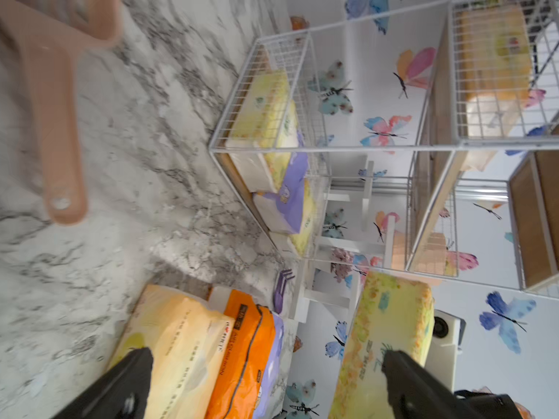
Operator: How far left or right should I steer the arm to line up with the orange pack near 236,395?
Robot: Close to 3.3 centimeters to the left.
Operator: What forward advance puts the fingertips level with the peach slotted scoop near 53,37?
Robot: 9.2 centimeters forward.
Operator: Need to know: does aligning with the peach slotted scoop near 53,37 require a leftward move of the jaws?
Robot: Yes
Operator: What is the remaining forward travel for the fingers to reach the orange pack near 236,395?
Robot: 9.2 centimeters along the approach axis.
